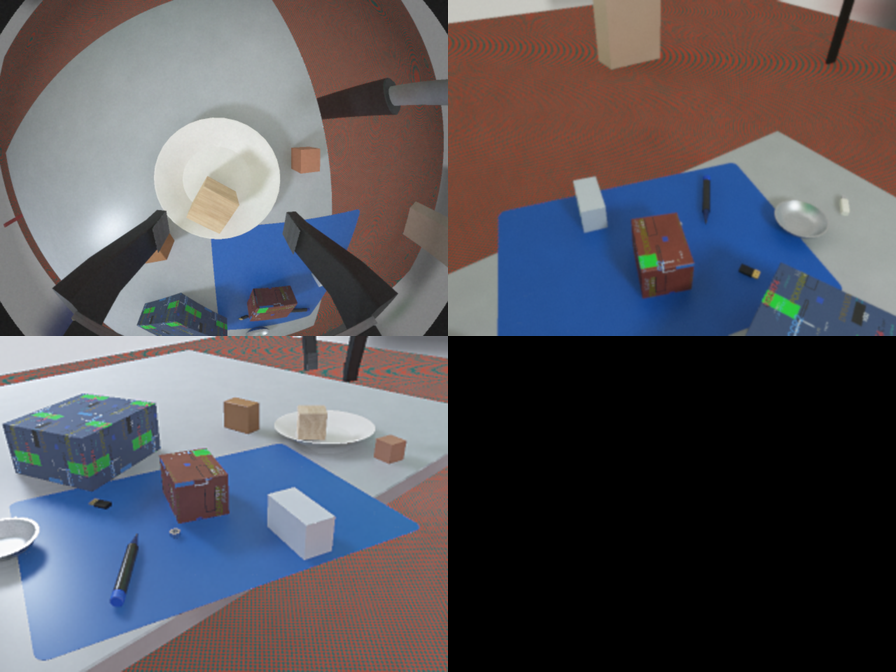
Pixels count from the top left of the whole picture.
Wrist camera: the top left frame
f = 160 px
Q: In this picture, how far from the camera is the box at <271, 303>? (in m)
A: The depth is 0.260 m.
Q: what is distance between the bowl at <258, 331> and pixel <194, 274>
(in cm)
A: I get 43.1 cm.
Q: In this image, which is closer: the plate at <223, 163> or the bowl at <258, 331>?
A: Should be the plate.
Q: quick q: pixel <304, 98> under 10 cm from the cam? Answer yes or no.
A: no
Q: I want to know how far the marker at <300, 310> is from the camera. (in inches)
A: The depth is 13.1 in.
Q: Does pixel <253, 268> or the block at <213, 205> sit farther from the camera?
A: Pixel <253, 268> is further.
